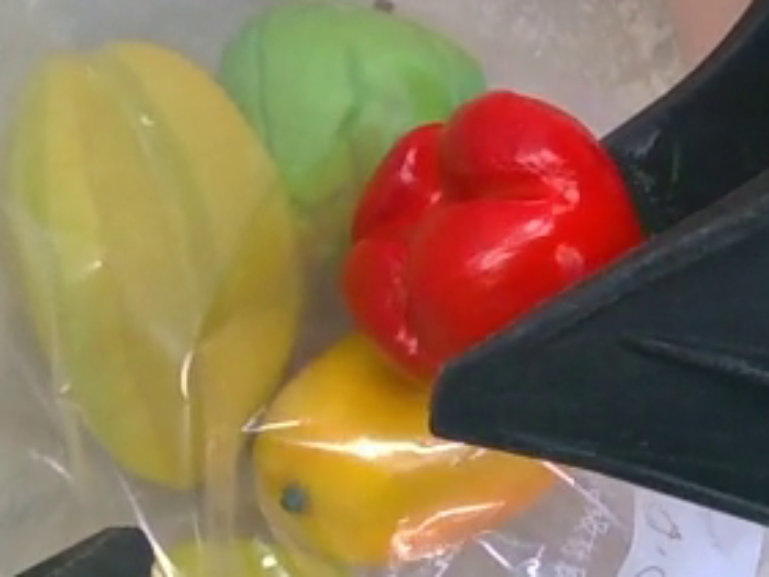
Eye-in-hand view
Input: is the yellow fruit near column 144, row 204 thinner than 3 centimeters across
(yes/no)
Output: no
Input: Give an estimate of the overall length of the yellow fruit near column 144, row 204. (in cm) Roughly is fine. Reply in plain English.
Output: A ruler laid along the yellow fruit near column 144, row 204 would read about 9 centimeters.
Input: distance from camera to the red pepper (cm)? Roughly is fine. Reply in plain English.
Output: The picture puts the red pepper at a depth of 20 centimeters.
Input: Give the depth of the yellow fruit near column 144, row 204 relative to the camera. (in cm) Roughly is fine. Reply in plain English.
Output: The yellow fruit near column 144, row 204 appears at a camera distance of 22 centimeters.
